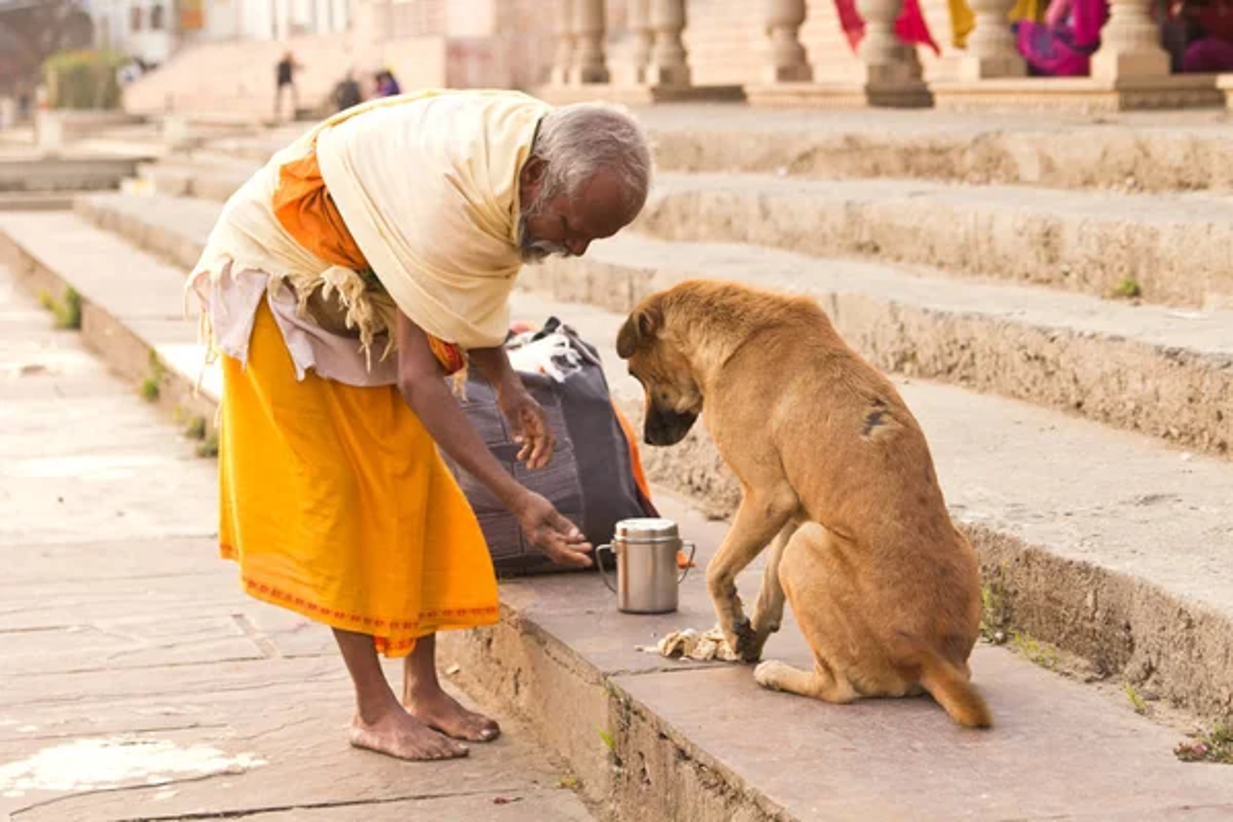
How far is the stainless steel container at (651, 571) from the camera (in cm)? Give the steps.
Opposite edges: (594, 550), (696, 550)
Actual size ≈ 23.2 cm
Apparent size = 696 - 594 = 102 px
Focal length ≈ 1990 px
Distance = focal length × actual size / apparent size = 1990 × 23.2 / 102 = 452.6 cm
